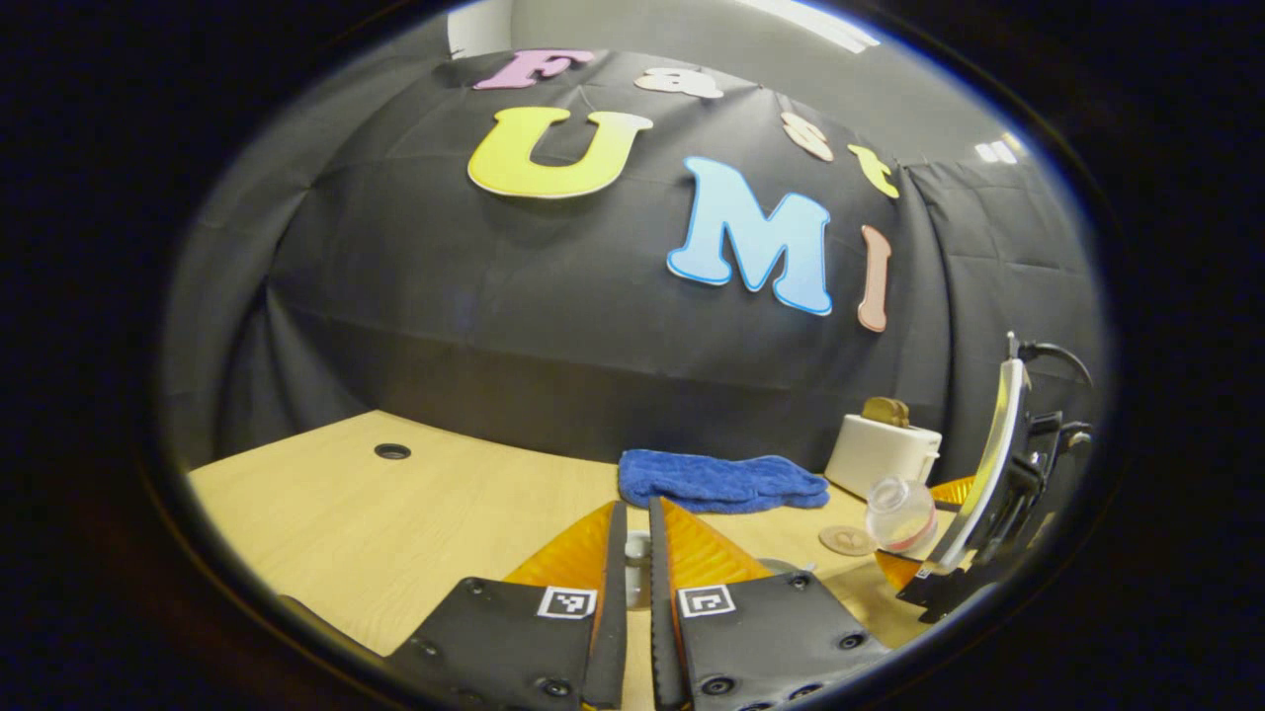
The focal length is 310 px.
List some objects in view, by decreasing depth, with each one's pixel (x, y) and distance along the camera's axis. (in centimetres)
1. blue letter: [723, 200], 53.5 cm
2. yellow letter: [502, 163], 44.1 cm
3. blue towel: [699, 484], 42.1 cm
4. round wooden coaster: [842, 539], 28.3 cm

